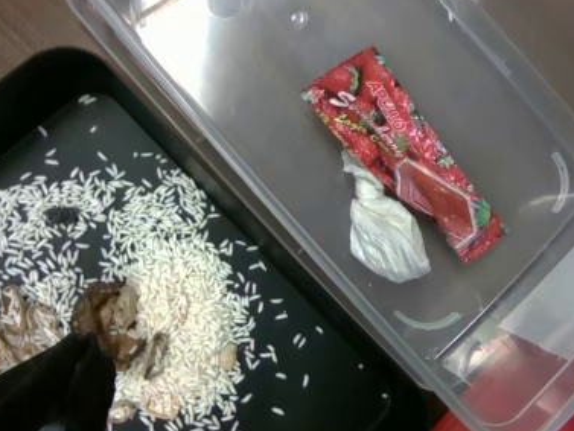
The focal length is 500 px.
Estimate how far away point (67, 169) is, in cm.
26.7
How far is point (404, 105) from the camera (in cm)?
28.8
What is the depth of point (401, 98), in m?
0.288
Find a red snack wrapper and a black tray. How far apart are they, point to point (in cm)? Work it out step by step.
Red snack wrapper: pixel (360, 101), depth ≈ 28.1 cm
Black tray: pixel (373, 411), depth ≈ 28.0 cm
Offset in the image plane ≈ 17.7 cm
Depth offset = 28.1 − 28.0 = 0.1 cm
Total distance = √(offset in the image plane² + depth offset²) = √(17.7² + 0.1²) = 17.7 cm
